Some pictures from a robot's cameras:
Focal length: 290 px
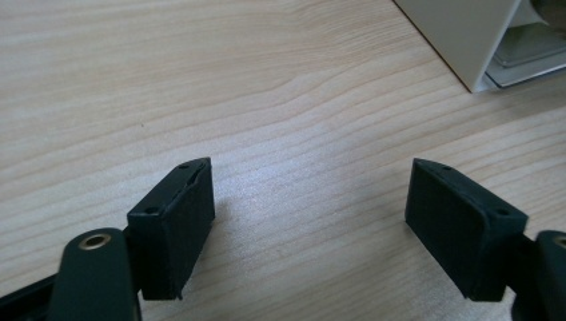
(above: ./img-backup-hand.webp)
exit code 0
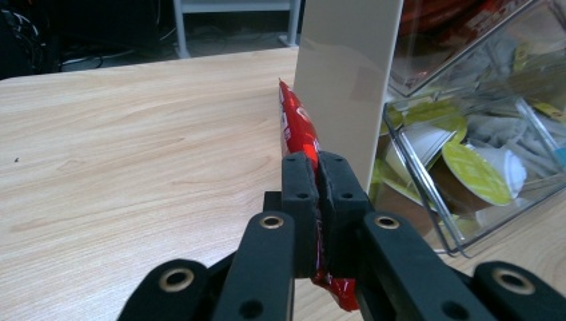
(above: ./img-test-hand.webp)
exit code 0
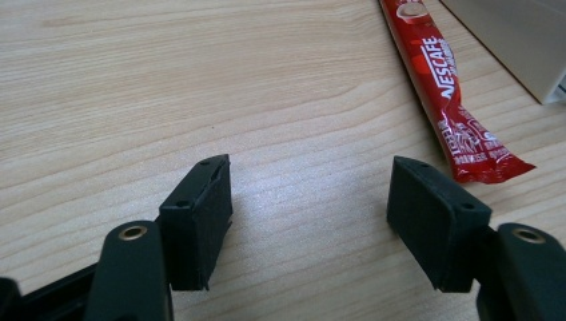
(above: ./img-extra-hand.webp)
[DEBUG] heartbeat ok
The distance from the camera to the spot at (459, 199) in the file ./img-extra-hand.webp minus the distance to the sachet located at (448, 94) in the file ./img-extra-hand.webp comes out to -5.0 cm.
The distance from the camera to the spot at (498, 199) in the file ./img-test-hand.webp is 17.8 cm.
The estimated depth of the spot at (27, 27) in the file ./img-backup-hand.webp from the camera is 15.3 cm.
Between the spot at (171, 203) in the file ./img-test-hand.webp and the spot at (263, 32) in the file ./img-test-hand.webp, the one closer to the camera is the spot at (171, 203) in the file ./img-test-hand.webp.
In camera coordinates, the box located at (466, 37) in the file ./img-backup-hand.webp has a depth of 13.0 cm.
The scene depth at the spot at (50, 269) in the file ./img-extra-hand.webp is 9.8 cm.
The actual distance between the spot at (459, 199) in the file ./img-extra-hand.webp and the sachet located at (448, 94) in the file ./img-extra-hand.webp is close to 6.7 cm.
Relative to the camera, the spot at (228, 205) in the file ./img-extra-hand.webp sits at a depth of 9.6 cm.
